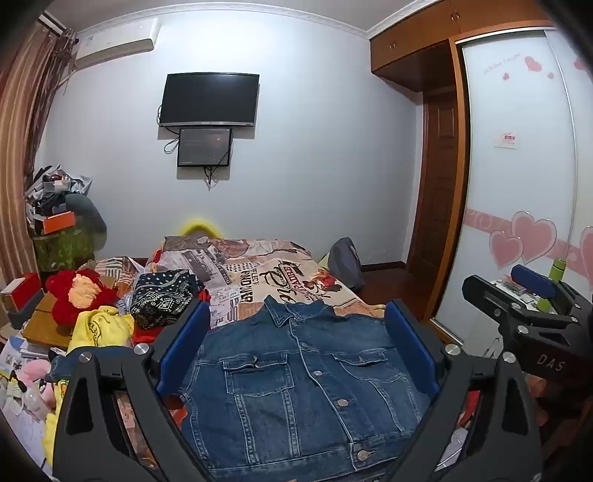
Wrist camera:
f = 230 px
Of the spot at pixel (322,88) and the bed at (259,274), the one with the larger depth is the spot at pixel (322,88).
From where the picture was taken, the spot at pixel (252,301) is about 64.1 cm away.
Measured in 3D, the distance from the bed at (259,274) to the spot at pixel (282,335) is 39.0 cm.
